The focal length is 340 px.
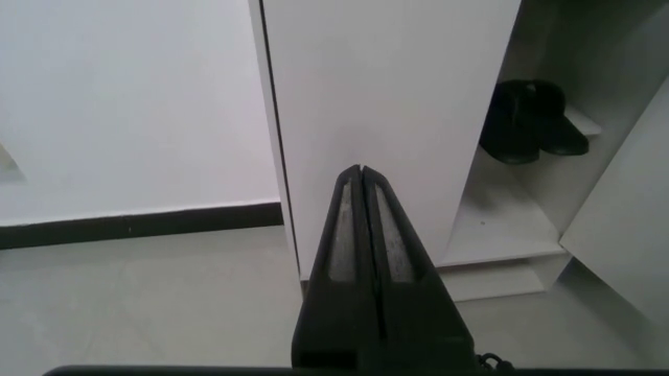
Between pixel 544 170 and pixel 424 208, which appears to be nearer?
pixel 424 208

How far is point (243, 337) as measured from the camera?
0.549 meters

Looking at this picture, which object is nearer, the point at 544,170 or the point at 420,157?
the point at 420,157

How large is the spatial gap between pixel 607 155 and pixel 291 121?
406 mm

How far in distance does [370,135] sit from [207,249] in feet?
1.570

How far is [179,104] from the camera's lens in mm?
535

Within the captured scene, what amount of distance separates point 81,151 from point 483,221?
67.6 cm

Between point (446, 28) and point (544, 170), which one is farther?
point (544, 170)

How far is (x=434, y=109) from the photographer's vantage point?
0.321 meters

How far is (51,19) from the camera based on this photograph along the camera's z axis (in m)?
0.443

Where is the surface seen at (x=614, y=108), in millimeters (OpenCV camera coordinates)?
(343, -104, 422)

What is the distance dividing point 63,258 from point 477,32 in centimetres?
79.6

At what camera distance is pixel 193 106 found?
0.539 metres

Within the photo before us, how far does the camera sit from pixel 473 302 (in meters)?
0.588

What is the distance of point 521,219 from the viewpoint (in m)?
0.565

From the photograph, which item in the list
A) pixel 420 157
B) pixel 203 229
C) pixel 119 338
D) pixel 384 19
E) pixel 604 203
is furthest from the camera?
pixel 203 229

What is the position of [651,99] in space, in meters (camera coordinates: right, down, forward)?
(0.345, -0.101, 0.375)

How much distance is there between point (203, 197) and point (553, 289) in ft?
2.165

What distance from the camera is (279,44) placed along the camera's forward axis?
0.262 m

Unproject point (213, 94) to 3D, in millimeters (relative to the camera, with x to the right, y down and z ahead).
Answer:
(-187, -151, 530)

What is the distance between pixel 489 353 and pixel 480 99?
15.64 inches

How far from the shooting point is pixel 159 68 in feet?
1.629

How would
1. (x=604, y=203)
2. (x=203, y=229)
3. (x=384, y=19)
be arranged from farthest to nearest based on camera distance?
(x=203, y=229)
(x=604, y=203)
(x=384, y=19)
